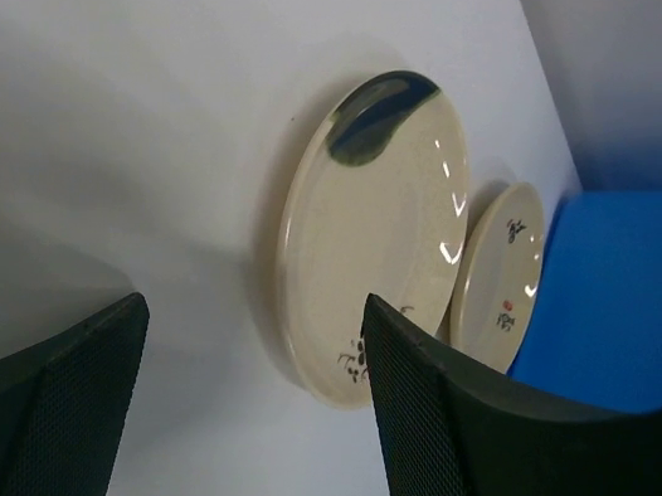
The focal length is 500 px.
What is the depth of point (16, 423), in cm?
7.5
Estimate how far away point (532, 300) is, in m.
0.404
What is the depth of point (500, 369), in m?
0.379
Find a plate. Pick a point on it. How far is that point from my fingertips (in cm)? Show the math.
Where the fingertips would meet: pixel (250, 303), depth ≈ 14.9 cm
Plate: pixel (375, 210), depth ≈ 23.1 cm
Ahead = object depth - fingertip depth = 23.1 - 14.9 = 8.2 cm
Right of the fingertips ≈ 5.5 cm
Down from the fingertips ≈ -3.4 cm
Straight-line distance = √(ahead² + right² + down²) = √(8.2² + 5.5² + (-3.4)²) = 10.4 cm
